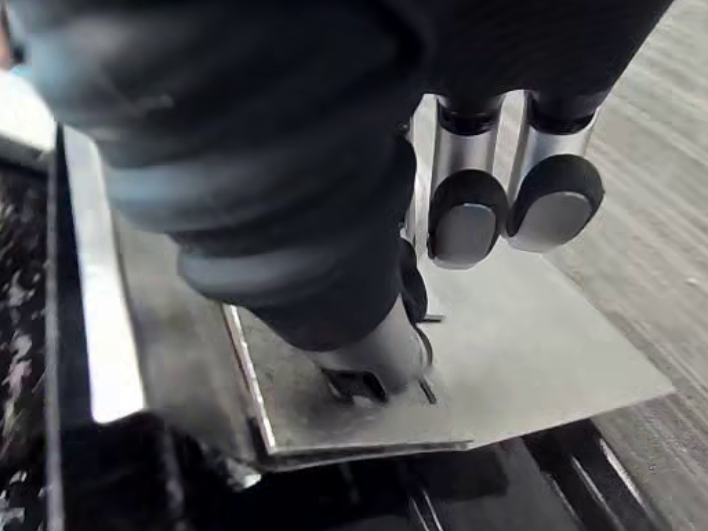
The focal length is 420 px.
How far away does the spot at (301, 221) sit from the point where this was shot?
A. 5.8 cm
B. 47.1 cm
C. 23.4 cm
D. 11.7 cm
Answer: A. 5.8 cm
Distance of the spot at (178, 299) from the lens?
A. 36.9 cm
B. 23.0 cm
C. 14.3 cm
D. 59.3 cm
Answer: C. 14.3 cm
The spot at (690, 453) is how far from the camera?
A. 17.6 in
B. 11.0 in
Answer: A. 17.6 in
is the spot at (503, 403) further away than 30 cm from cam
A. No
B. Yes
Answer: A. No
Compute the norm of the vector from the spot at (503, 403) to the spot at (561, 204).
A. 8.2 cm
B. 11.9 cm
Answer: A. 8.2 cm
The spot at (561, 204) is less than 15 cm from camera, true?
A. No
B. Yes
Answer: B. Yes
